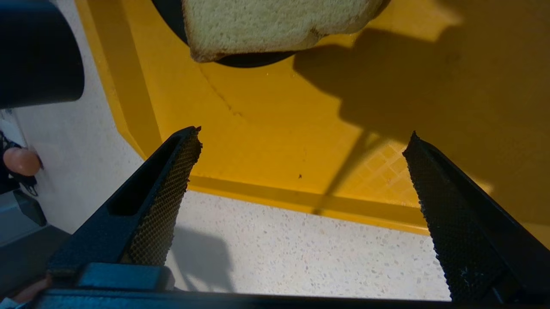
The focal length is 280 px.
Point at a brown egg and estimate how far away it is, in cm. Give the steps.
Position in the image: (22, 161)
Endpoints: (18, 173), (26, 149)
Span in the image = √((26 − 18)² + (173 − 149)²) = 25 px
Physical span ≈ 4.9 cm
Depth = focal length × physical span ÷ span in the image = 280 × 4.9 ÷ 25 = 54.9 cm
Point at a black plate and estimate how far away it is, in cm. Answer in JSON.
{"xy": [241, 61], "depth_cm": 18.2}
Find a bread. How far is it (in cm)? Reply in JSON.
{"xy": [232, 26], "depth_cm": 15.4}
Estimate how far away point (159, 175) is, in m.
0.091
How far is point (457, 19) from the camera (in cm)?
12.8
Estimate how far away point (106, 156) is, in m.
0.366
